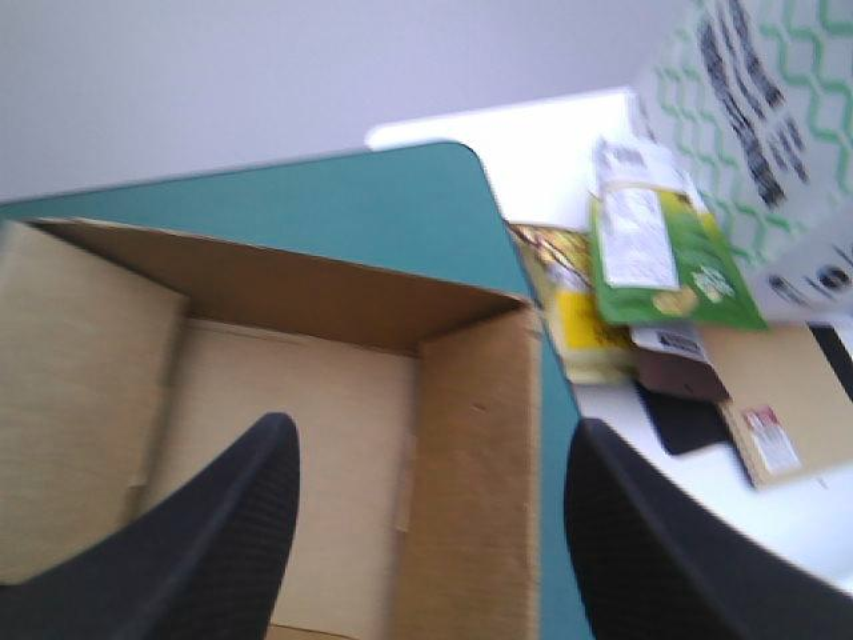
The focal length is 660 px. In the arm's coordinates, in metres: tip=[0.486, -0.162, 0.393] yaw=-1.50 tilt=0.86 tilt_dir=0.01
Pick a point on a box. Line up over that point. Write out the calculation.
Box: pixel (404, 376)
Where the gripper would land: (383, 588)
Offset right in the image ≈ 0.007 m
Offset up in the image ≈ 0.132 m
Image right, in the arm's axes = (cos(yaw), sin(yaw)) = (cos(-1.50), sin(-1.50)) = (0.071, -0.997)
Image up, in the arm's axes = (-sin(yaw), cos(yaw)) = (0.997, 0.071)
Move = offset right × image right + offset up × image up = 0.007 × (0.071, -0.997) + 0.132 × (0.997, 0.071) = (0.132, 0.002) m
New position = tip + move = (0.486, -0.162) + (0.132, 0.002) = (0.618, -0.160) m
Length of the move = √(0.132² + 0.002²) = 0.132 m
Lined up to begin with (within 0.02 m)? 0.132 ≥ 0.02, so no
